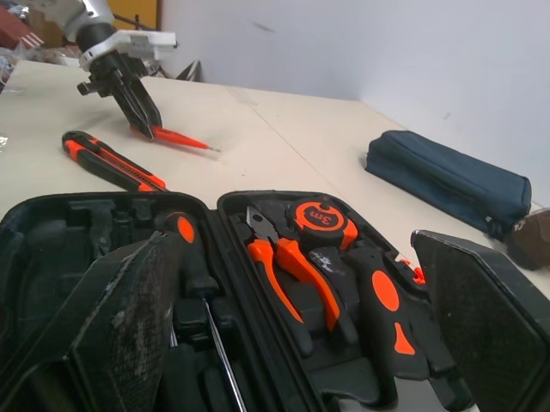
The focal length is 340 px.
| the point at column 465, row 297 camera distance | 7.4 cm |
| the point at column 461, row 271 depth | 7.5 cm |
| range delta the point at column 376, row 342 minus the point at column 281, row 384 | 4.2 cm |
| distance from camera to the point at column 466, row 349 | 7.3 cm |
| line length the point at column 376, row 342 to the point at column 465, row 210 | 34.1 cm |
